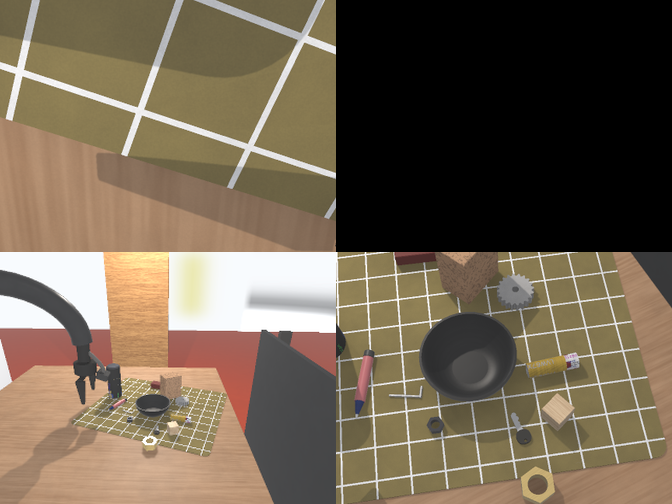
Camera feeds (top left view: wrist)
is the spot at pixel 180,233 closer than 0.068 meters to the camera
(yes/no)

no

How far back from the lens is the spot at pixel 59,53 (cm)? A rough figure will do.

Depth: 12 centimeters.

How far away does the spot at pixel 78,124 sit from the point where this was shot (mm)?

It's roughly 135 millimeters from the lens.

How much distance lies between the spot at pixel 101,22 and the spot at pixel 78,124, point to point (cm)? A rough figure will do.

My estimate is 4 centimeters.

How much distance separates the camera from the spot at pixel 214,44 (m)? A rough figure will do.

Around 0.12 meters.

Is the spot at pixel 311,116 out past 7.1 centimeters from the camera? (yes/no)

yes

